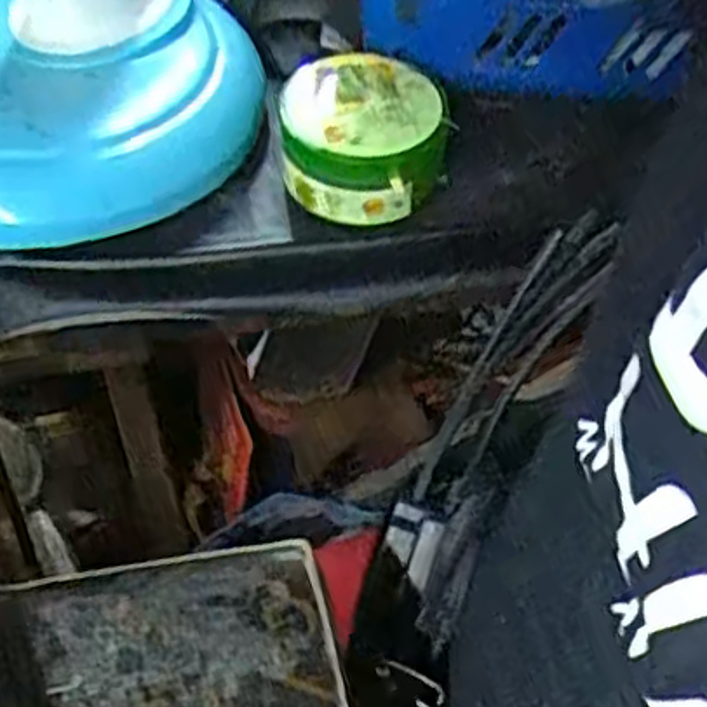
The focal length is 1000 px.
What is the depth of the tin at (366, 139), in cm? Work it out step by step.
Edges: (278, 126), (454, 126)
Real size ≈ 10.8 cm
Size in pixels = 454 - 278 = 176 px
Depth = focal length × real size / size in pixels = 1000 × 10.8 / 176 = 61.4 cm
